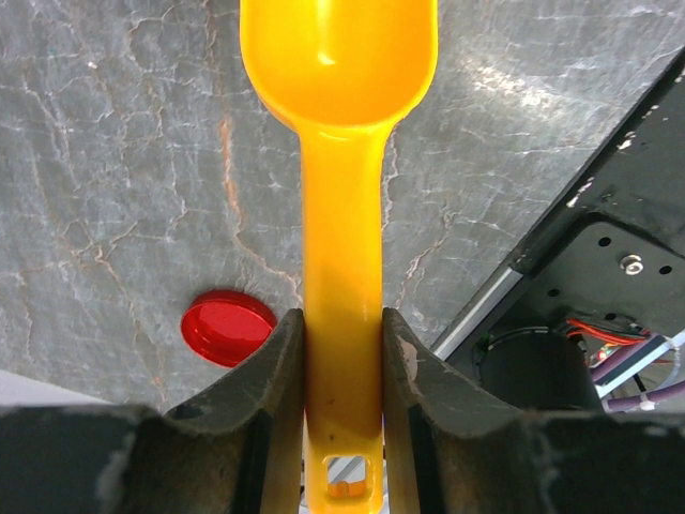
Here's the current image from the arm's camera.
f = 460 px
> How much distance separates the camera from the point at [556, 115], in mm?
206 millimeters.
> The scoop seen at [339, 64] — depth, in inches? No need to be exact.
6 inches.
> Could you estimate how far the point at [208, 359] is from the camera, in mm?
322 millimeters.
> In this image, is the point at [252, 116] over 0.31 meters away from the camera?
No.
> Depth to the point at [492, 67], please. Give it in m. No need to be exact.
0.20 meters.
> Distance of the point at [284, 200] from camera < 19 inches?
Yes.
